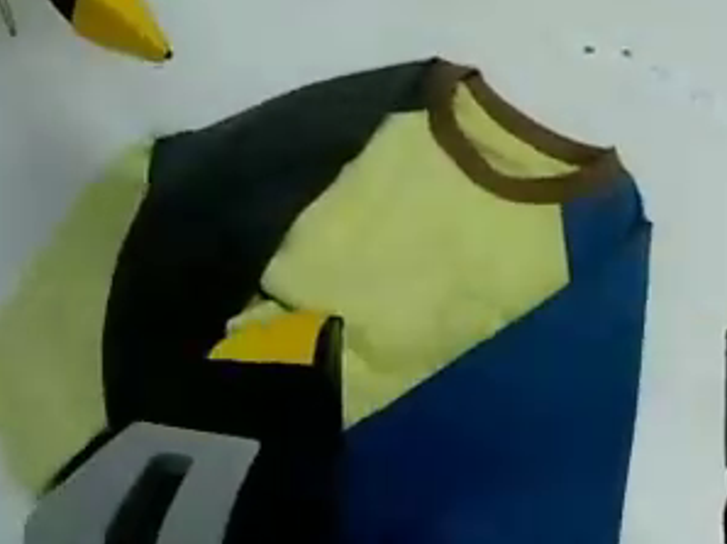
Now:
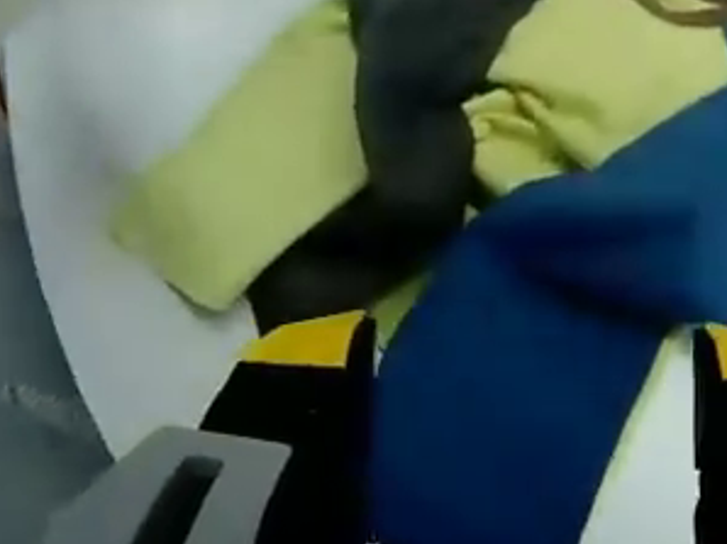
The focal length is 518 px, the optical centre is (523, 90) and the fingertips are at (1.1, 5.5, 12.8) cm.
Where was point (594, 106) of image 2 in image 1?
[374, 332]
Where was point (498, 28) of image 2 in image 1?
[287, 211]
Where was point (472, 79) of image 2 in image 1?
[244, 285]
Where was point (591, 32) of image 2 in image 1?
[397, 216]
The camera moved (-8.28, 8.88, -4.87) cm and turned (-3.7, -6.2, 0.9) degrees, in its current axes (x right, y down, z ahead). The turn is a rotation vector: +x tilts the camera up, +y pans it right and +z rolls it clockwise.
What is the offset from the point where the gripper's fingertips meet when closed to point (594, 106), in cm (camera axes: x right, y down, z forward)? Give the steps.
Same point in image 1: (374, 332)
Lens distortion: too large to triangulate
Depth ≈ 26.8 cm
Right of the camera = (x - centre x) * depth / focal length = (594 - 523) * 26.8 / 518 = 3.7 cm
Down from the camera = (y - centre y) * depth / focal length = (106 - 90) * 26.8 / 518 = 0.8 cm
From the fingertips = (right, down, depth) - fingertips = (3.7, 0.8, 26.8) - (1.1, 5.5, 12.8) = (2.6, -4.7, 14.0) cm
Would closing now pinch that exact spot? no
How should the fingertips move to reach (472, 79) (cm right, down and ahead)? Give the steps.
Same point in image 1: (244, 285)
Lens distortion: too large to triangulate
Depth ≈ 28.3 cm
Right of the camera = (x - centre x) * depth / focal length = (472 - 523) * 28.3 / 518 = -2.8 cm
Down from the camera = (y - centre y) * depth / focal length = (79 - 90) * 28.3 / 518 = -0.6 cm
From the fingertips = (right, down, depth) - fingertips = (-2.8, -0.6, 28.3) - (1.1, 5.5, 12.8) = (-3.9, -6.1, 15.5) cm
Would closing now pinch that exact spot? no
